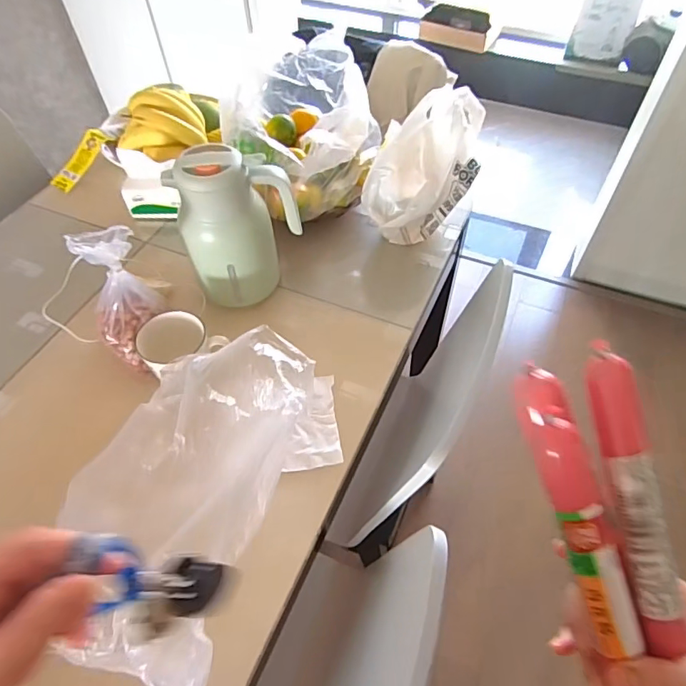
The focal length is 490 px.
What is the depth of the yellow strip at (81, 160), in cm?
100.0
